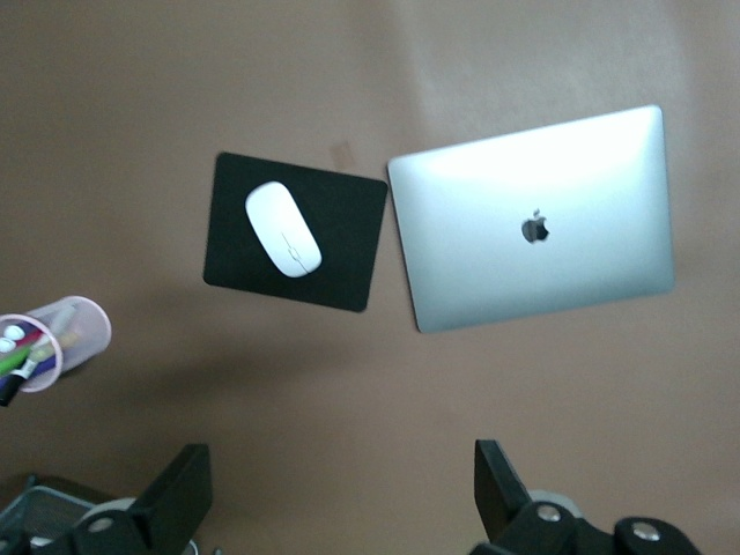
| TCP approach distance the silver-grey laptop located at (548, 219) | 35.6 cm |
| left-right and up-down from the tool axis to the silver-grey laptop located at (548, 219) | 20.9 cm right, then 10.4 cm up |
